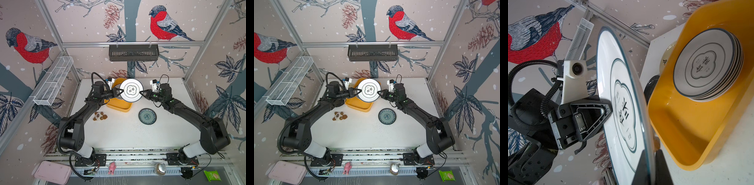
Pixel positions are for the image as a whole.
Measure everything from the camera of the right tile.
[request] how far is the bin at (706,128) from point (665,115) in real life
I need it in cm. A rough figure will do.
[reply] Around 15 cm, point to point.
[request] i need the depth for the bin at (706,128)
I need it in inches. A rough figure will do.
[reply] About 11 in.
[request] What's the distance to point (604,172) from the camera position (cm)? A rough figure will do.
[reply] The camera is 78 cm from point (604,172).
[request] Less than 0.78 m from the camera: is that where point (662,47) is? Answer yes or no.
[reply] Yes.
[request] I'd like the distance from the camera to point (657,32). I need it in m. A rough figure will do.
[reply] Roughly 0.66 m.
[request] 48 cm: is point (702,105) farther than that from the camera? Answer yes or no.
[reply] No.
